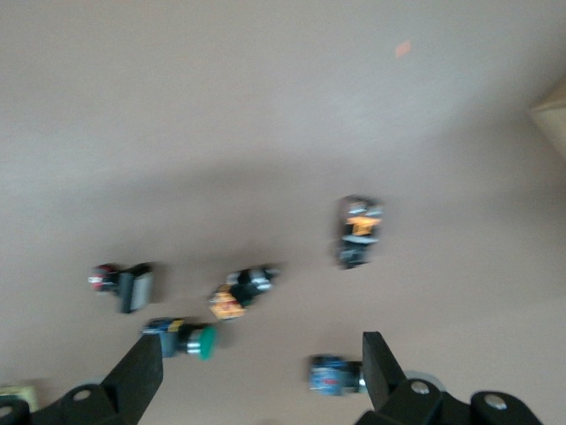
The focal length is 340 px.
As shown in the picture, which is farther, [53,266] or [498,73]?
[53,266]

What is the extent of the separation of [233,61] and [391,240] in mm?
252

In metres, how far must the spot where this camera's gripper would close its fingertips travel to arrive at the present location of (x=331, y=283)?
0.237

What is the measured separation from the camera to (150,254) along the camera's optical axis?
1.293 ft

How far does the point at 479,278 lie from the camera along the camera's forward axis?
38.3 centimetres

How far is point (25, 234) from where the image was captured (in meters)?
0.396

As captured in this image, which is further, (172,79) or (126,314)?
(126,314)

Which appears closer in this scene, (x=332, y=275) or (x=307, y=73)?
(x=307, y=73)

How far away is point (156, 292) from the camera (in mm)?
404

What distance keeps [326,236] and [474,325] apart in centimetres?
20.3

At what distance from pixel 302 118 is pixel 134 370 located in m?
0.290

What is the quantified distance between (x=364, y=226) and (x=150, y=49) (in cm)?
28.3

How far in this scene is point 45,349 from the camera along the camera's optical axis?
1.398 feet

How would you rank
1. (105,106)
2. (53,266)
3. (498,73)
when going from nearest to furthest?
1. (498,73)
2. (105,106)
3. (53,266)

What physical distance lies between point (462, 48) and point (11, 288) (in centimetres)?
57.3

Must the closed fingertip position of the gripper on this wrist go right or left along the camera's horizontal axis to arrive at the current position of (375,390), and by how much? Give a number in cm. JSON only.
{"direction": "right", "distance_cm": 4.5}

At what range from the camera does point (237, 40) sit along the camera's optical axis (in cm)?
34.4

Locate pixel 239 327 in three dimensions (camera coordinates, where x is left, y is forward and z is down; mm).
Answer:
(55, 408, 135)

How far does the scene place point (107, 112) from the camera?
364mm

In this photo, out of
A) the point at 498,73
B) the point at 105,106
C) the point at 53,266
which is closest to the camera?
the point at 498,73

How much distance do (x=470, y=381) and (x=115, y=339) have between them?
0.436 m

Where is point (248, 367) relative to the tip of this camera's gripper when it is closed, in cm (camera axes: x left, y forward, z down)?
(3.4, 25.5, 12.9)

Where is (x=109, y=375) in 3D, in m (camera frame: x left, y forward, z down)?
(0.060, 0.115, 0.055)

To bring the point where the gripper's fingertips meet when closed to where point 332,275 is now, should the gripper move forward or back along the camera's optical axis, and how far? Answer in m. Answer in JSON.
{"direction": "forward", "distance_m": 0.226}

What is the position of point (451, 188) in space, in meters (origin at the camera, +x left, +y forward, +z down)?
(-0.177, 0.363, -0.027)

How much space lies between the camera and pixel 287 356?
41.3 centimetres

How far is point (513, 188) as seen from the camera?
0.360 meters
